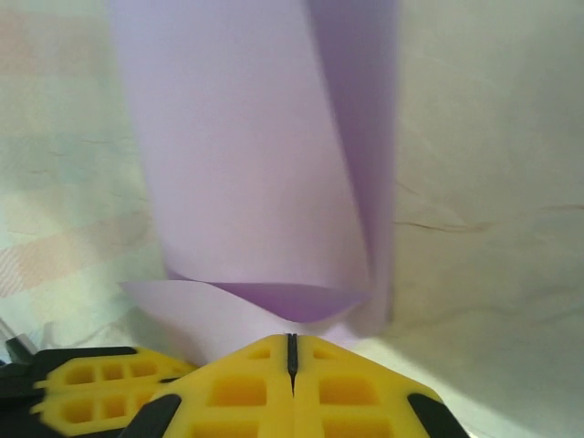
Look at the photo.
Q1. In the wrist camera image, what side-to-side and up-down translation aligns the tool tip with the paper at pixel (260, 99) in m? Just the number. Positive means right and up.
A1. [-0.009, 0.059]

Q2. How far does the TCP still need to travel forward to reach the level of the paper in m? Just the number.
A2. 0.035

